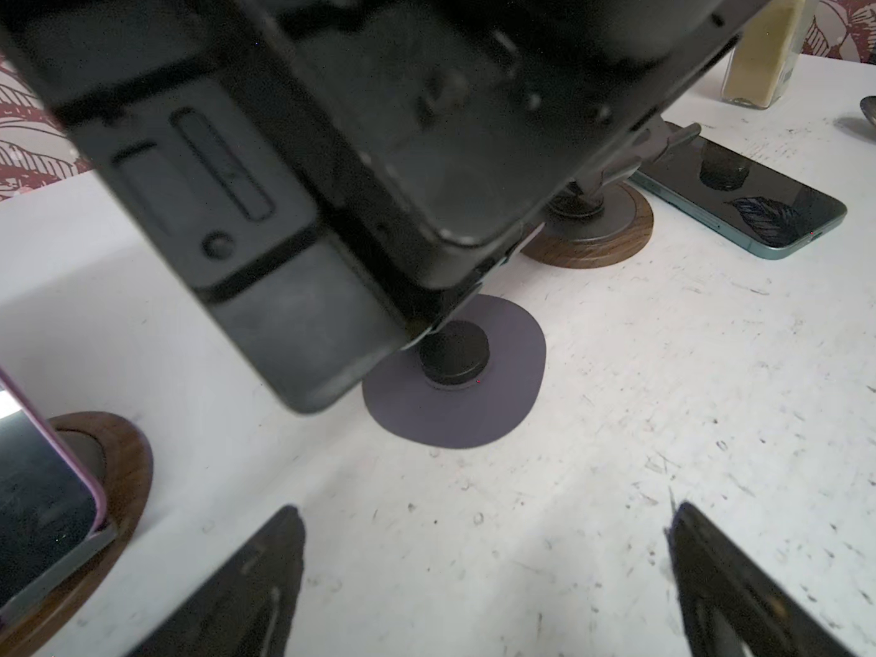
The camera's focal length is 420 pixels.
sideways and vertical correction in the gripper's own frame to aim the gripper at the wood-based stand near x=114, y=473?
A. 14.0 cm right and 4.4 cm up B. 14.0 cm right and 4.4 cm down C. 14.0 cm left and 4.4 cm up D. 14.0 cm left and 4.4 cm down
D

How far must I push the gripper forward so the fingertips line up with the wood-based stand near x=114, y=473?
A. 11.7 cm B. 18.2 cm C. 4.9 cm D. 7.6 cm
C

